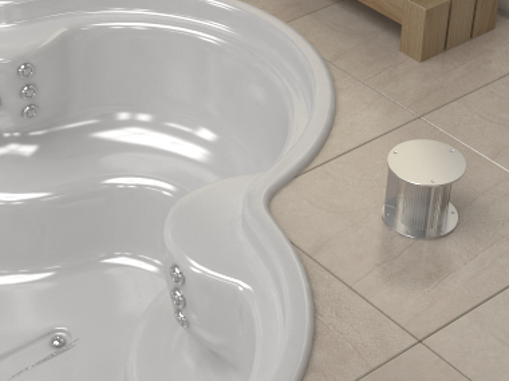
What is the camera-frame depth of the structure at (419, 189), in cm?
229.5
